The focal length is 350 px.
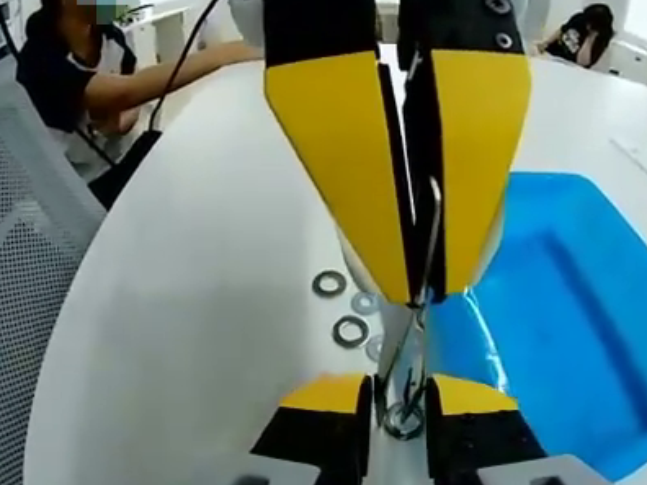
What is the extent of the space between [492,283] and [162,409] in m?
0.194

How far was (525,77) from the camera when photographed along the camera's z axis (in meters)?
0.052

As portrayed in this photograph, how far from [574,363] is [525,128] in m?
0.303

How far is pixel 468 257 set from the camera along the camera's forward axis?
0.196ft

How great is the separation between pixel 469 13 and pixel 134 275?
0.233 m

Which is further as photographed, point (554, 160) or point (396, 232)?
point (554, 160)

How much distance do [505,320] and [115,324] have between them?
0.227m

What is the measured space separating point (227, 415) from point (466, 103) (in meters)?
0.155

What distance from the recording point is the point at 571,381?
0.130m

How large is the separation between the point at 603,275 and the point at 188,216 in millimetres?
287

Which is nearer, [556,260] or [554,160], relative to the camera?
[556,260]

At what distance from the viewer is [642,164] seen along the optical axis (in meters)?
0.278

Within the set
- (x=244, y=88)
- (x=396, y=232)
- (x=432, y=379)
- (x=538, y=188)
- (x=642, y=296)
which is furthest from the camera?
(x=244, y=88)

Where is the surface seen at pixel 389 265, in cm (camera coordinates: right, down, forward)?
(1.2, 0.4, 6.2)

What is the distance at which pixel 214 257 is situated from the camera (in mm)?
218

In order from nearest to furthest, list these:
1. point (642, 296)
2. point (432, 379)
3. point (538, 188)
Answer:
point (432, 379)
point (642, 296)
point (538, 188)

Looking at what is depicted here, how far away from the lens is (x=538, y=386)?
13.3cm

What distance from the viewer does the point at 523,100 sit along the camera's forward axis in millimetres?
53

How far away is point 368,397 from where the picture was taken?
9.2 centimetres

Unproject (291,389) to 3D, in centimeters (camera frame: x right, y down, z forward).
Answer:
(-1.7, 6.8, 15.2)

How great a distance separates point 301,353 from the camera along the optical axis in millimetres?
166

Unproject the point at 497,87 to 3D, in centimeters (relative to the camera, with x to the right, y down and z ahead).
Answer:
(3.1, -2.9, 5.3)
